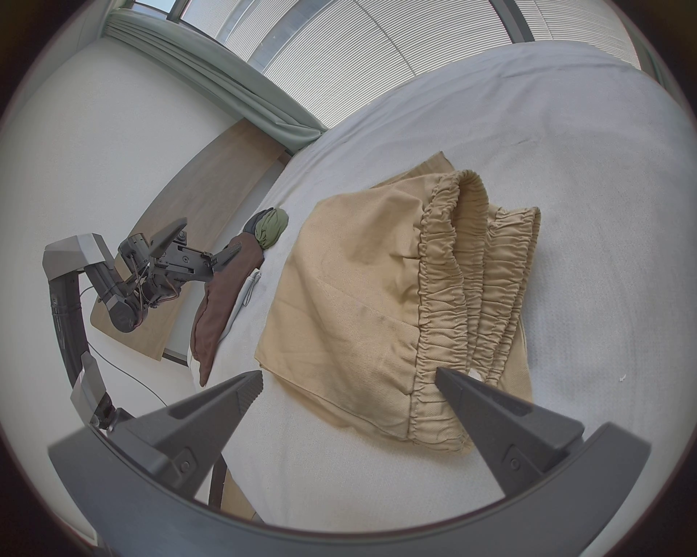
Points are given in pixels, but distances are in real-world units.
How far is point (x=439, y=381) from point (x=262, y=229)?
Approx. 50.3 cm.

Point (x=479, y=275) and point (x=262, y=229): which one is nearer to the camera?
Point (x=479, y=275).

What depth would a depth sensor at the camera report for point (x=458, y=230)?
Approx. 10.4 cm.

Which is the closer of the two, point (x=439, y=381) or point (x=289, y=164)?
Point (x=439, y=381).

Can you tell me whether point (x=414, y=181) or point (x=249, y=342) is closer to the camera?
Point (x=414, y=181).

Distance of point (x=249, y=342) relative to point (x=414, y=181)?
Approx. 32.4 cm.

